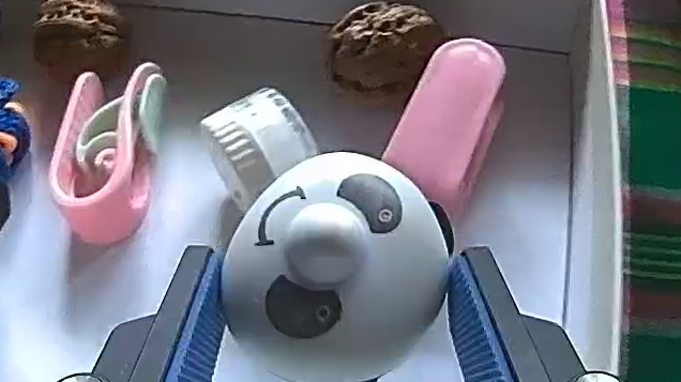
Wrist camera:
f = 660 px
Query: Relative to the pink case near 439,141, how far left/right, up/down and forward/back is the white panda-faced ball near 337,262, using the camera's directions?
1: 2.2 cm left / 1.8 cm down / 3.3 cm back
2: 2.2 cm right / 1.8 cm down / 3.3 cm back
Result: 1: 2.2 cm left / 1.8 cm down / 3.3 cm back
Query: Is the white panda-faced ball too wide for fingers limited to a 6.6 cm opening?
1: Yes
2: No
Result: 2: No
